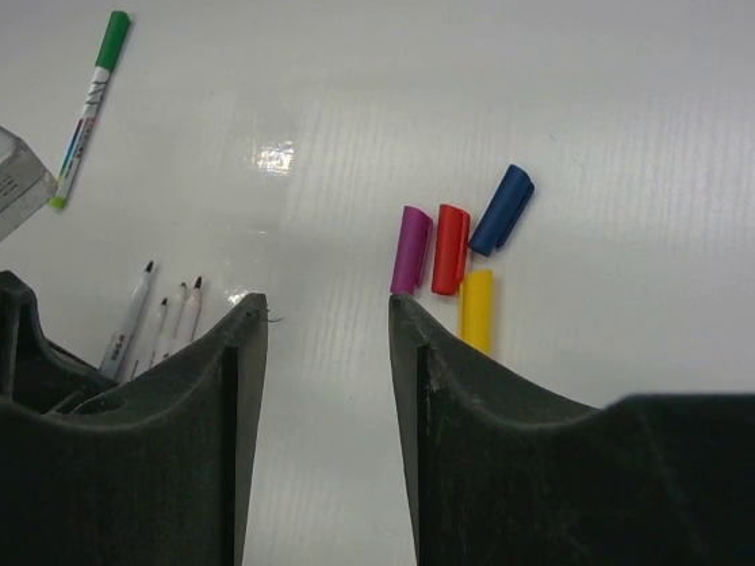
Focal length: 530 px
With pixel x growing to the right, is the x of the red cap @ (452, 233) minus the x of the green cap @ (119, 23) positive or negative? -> Positive
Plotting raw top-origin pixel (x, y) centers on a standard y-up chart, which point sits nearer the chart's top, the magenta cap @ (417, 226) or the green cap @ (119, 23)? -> The magenta cap
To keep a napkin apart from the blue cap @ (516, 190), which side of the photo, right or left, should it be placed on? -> Left
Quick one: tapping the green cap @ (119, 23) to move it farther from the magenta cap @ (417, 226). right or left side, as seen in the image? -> Right
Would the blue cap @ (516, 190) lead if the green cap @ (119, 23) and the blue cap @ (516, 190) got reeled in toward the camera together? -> Yes
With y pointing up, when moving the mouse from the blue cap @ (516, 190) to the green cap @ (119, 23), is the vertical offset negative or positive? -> Positive
